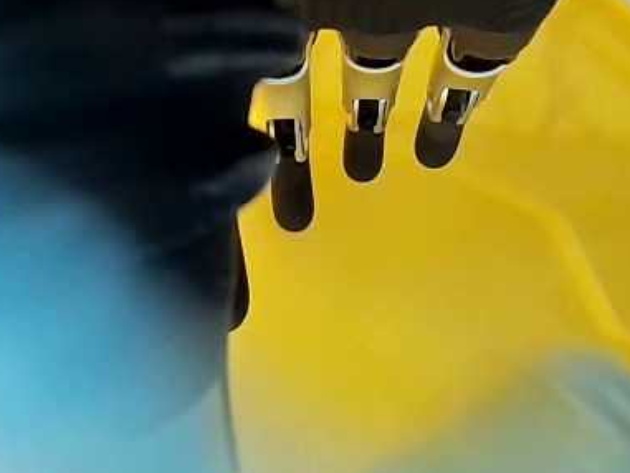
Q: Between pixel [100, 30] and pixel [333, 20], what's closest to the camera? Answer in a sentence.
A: Pretty sure it's pixel [100, 30].
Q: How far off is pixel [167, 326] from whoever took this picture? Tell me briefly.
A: About 6.5 centimetres from the camera.
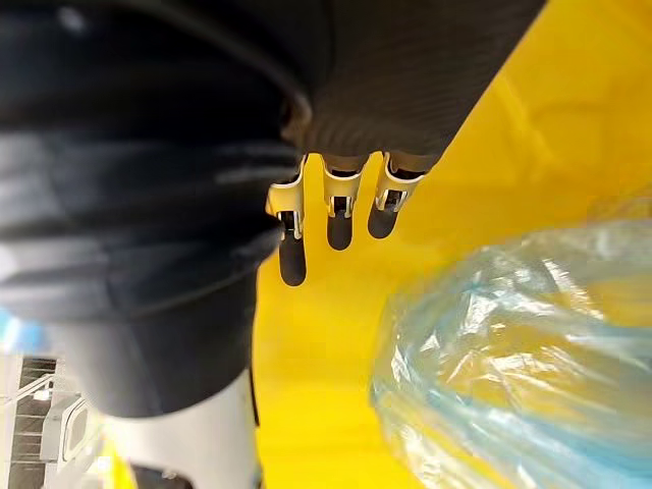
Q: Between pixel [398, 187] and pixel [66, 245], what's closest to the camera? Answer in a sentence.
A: Pretty sure it's pixel [66, 245].
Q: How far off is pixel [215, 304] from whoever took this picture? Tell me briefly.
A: About 5.6 centimetres from the camera.
